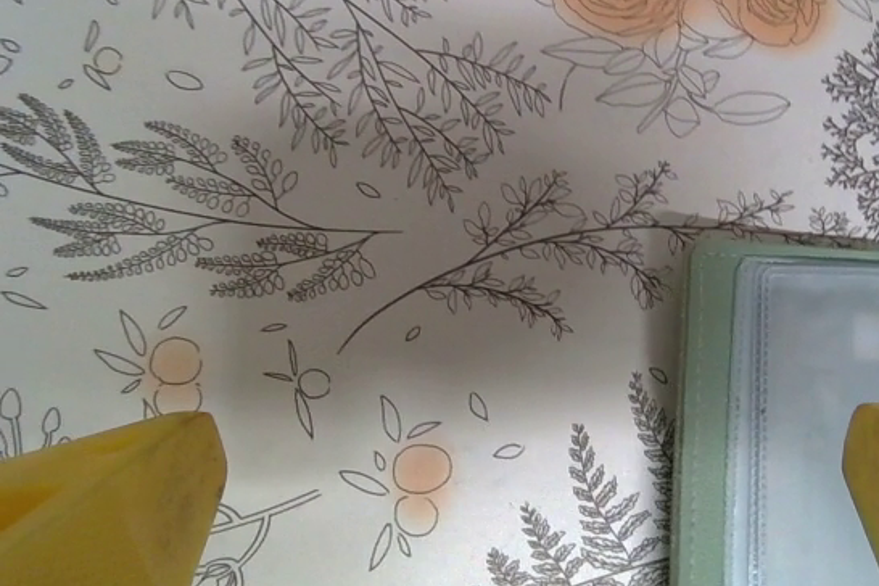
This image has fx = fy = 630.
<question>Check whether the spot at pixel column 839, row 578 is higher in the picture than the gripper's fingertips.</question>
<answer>no</answer>
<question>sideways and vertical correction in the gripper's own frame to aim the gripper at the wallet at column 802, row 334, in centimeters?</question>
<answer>6.7 right / 2.2 down</answer>
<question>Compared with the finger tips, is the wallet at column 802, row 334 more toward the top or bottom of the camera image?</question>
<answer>top</answer>
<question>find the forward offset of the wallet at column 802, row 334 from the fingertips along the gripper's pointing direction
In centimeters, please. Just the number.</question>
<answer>5.4</answer>
